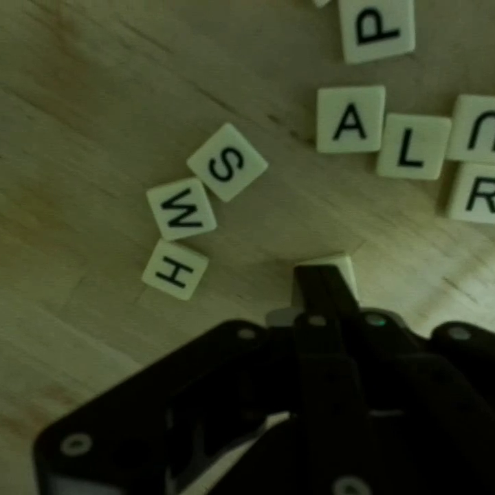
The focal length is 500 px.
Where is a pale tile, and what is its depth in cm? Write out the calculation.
Position in the image: (416, 133)
Opposite edges: (411, 179), (416, 115)
Apparent span = √((416 − 411)² + (179 − 115)²) = 64 px
Actual span ≈ 1.9 cm
Depth = focal length × actual span / apparent span = 500 × 1.9 / 64 = 14.8 cm
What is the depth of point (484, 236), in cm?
16.4
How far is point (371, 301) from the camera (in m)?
0.179
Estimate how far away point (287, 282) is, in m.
0.178
